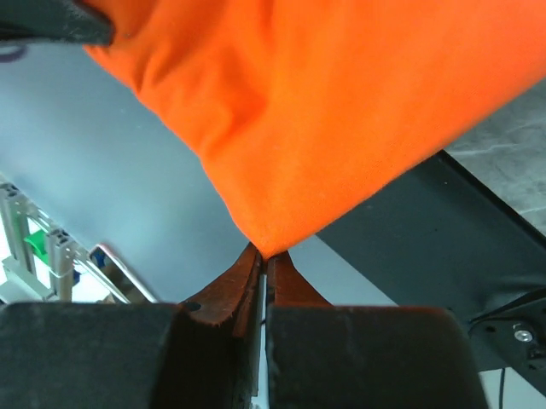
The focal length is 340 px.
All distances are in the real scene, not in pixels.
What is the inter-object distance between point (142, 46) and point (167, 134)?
0.161 m

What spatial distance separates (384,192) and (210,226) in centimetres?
19.3

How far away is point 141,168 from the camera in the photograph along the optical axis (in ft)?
1.183

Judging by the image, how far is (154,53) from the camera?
0.510 feet

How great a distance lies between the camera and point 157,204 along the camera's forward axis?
1.255 ft

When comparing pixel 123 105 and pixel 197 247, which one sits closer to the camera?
pixel 123 105

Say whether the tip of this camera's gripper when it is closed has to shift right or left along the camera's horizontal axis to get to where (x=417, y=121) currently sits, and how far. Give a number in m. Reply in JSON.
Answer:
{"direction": "right", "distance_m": 0.057}

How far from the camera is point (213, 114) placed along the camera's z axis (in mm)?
156

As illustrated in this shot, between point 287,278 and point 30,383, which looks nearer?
point 30,383

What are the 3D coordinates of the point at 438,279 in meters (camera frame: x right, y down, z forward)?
(0.117, 0.057, 0.246)

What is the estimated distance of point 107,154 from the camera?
379 mm

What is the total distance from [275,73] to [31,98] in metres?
0.383

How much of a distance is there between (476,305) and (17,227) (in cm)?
77.6

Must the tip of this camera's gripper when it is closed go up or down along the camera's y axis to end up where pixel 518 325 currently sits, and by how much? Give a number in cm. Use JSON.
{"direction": "down", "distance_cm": 6.6}

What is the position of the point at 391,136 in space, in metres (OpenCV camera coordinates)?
(0.041, -0.025, 0.124)

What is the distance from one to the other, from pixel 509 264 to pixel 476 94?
0.142 meters

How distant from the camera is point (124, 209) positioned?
428 millimetres

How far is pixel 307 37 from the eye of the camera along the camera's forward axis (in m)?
0.155

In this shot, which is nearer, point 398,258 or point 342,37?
point 342,37

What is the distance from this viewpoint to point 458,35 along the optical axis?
123mm

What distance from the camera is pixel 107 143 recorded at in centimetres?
36.8

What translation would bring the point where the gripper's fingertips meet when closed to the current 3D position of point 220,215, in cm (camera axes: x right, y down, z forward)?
(-5.4, -0.6, 18.6)

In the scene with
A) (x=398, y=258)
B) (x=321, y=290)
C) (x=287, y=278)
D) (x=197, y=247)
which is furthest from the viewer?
(x=197, y=247)

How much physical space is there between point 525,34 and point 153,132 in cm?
28.9

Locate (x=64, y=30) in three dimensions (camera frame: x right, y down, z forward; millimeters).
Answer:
(-92, -74, 142)

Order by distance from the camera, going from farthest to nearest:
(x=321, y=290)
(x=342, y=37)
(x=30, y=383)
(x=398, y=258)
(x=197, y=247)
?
(x=197, y=247) → (x=321, y=290) → (x=398, y=258) → (x=342, y=37) → (x=30, y=383)

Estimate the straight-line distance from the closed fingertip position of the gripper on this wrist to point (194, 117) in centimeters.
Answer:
7.0
